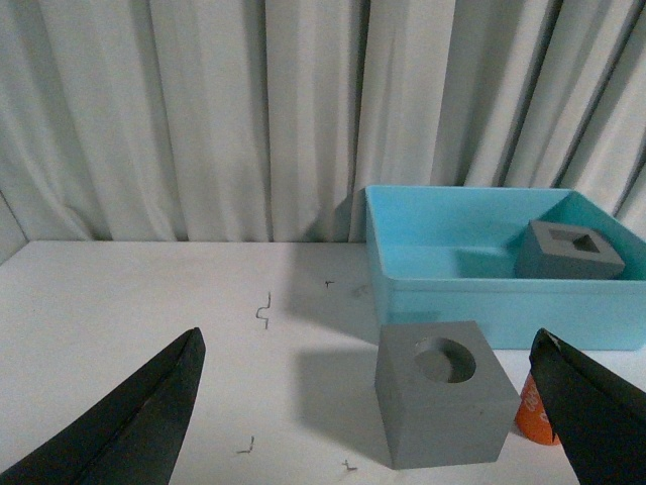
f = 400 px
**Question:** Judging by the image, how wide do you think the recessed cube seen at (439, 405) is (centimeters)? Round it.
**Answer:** It's about 12 cm across.

